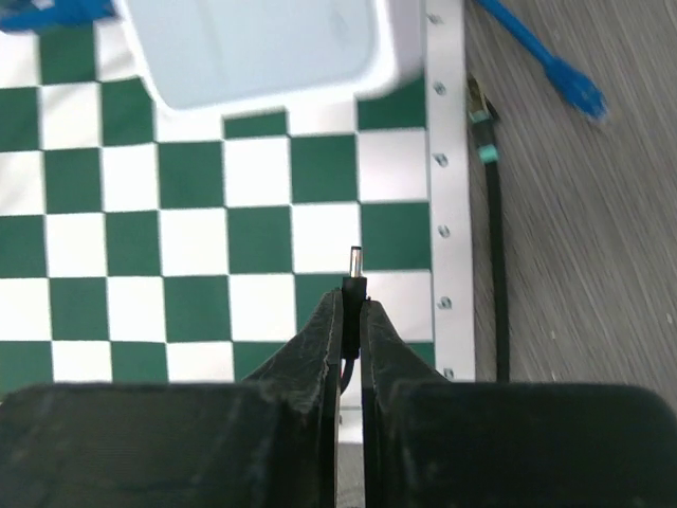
farthest of the point at [383, 213] and the point at [273, 432] = The point at [383, 213].
depth to the point at [194, 41] = 11.1 centimeters.
measured distance the point at [273, 432] to the point at [609, 120] = 24.8 centimeters.
the point at [609, 120] depth estimate = 22.4 centimeters.
distance the point at [383, 213] to the point at [184, 321] = 12.7 centimeters.
camera-to-point at [187, 366] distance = 26.2 centimeters.
camera-to-point at [460, 21] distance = 23.4 centimeters.
the point at [184, 321] distance to camera = 26.2 centimeters.
